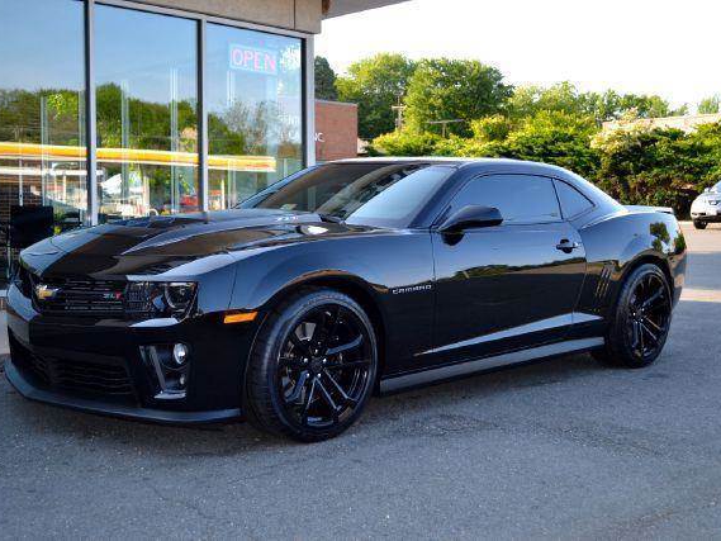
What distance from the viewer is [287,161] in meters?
12.6

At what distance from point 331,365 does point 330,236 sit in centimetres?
68

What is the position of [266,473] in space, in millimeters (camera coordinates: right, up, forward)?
(-423, -916, 3987)

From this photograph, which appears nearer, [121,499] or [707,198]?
[121,499]

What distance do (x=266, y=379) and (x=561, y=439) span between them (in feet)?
5.18

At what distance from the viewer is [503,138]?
68025 millimetres

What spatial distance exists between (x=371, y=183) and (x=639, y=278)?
223 centimetres

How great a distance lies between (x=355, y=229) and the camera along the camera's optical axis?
4891 millimetres

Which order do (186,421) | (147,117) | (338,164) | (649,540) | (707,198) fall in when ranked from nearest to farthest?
1. (649,540)
2. (186,421)
3. (338,164)
4. (147,117)
5. (707,198)

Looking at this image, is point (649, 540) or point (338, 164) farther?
point (338, 164)

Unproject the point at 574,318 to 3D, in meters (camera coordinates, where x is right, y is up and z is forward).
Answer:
(1.45, -0.33, 5.96)

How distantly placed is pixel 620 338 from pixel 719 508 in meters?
2.77

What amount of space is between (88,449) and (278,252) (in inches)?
52.3

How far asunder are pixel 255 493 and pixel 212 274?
103 cm

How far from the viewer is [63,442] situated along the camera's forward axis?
440cm

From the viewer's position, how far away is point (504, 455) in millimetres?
4287

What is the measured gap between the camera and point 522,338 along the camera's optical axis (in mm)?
5541

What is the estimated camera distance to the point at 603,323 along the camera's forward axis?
20.4ft

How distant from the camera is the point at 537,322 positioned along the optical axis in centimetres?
565

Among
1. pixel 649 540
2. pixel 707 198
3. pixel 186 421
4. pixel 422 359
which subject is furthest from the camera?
pixel 707 198

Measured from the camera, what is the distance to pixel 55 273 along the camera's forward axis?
4.41m

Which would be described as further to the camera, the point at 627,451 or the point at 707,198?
the point at 707,198

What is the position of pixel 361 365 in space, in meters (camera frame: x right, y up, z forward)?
(0.01, -0.50, 4.59)
